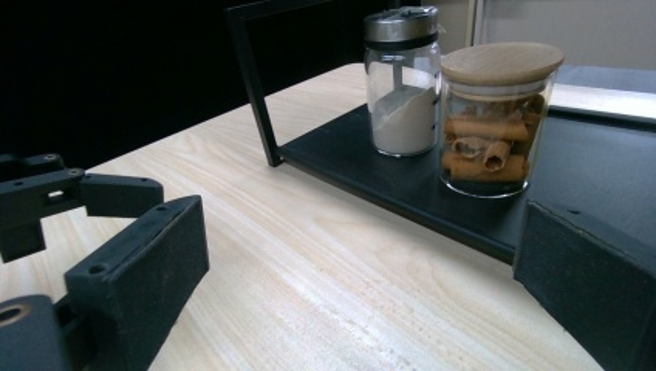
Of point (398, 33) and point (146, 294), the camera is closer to point (146, 294).
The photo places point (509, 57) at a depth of 7.6 inches.
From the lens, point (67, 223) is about 11.3 inches away.
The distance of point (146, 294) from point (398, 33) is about 8.8 inches.
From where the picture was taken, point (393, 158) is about 11.0 inches away.
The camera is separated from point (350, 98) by 18.1 inches.
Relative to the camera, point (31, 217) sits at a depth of 6.4 inches.
